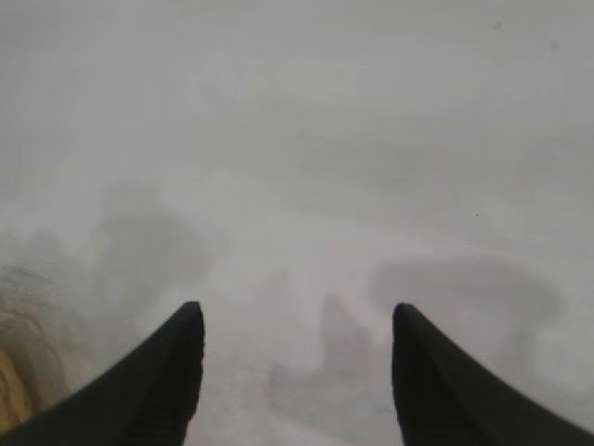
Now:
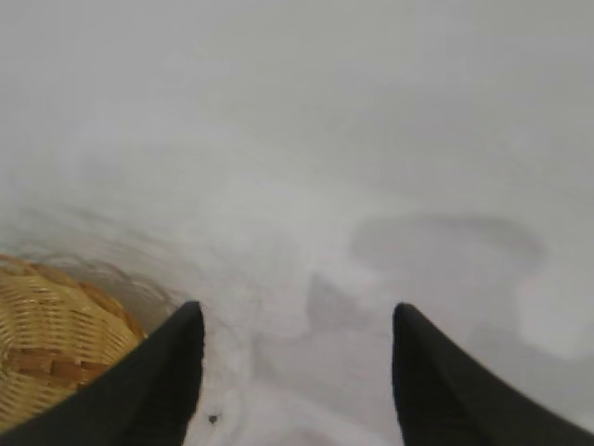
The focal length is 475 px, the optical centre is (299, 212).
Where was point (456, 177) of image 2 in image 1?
[442, 244]
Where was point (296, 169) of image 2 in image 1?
[291, 248]
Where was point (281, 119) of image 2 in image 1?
[274, 201]
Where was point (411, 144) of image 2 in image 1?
[397, 216]
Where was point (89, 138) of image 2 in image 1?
[96, 234]
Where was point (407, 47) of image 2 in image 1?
[384, 127]
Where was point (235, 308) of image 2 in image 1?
[242, 390]
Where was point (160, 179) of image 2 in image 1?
[164, 268]
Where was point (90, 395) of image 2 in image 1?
on the gripper
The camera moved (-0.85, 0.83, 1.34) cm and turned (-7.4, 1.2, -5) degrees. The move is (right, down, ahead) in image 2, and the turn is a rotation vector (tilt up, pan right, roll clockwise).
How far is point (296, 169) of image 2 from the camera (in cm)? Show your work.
Match in image 1: (291, 248)
Lens distortion: small
Without the rotation = (291, 248) rotated by (7.4, -1.2, 5) degrees = (281, 185)
Disparity in y = 185 - 169 = 16 px
Pixels from centre = 185 - 212 = -27 px
Depth = (focal length * move down - pixels from centre * move ahead) / disparity = (475 * 0.83 - (-27) * 1.34) / 16 = (394.25 - (-36.18)) / 16 = 430.43 / 16 = 26.9 cm
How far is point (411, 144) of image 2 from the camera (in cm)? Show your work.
Match in image 1: (397, 216)
Lens distortion: small
Without the rotation = (397, 216) rotated by (7.4, -1.2, 5) degrees = (389, 163)
Disparity in x = 389 - 411 = -22 px
Pixels from centre = 389 - 299 = 90 px
Depth = (focal length * move right - pixels from centre * move ahead) / disparity = (475 * (-0.85) - 90 * 1.34) / (-22) = (-403.75 - 120.6) / (-22) = -524.35 / (-22) = 23.8 cm
